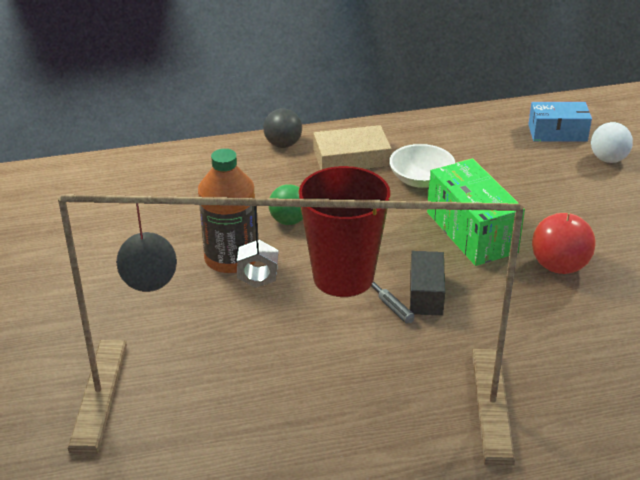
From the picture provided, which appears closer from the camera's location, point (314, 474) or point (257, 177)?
point (314, 474)

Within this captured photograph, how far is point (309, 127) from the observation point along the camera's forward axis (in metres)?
1.565

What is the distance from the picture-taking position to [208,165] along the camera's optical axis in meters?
1.484

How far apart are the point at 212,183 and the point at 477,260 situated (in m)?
0.343

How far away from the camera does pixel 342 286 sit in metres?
1.018

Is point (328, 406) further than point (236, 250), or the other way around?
point (236, 250)

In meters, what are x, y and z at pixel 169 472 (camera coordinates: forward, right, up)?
(1.046, -0.151, -0.234)

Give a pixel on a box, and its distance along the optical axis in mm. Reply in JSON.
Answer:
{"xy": [473, 226], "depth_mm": 1279}

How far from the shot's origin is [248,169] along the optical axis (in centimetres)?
147.6

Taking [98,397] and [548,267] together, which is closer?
[98,397]

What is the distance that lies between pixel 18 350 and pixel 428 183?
0.576m

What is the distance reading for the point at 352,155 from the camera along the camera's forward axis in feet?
4.779

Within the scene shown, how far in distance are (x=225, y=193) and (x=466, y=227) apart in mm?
304

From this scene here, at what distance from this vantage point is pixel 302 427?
1.092 meters

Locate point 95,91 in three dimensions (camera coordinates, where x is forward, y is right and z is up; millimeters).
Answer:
(3459, -746, 493)

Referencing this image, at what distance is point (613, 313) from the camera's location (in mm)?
1232

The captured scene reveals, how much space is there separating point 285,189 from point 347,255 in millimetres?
372

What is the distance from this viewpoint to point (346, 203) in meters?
0.953
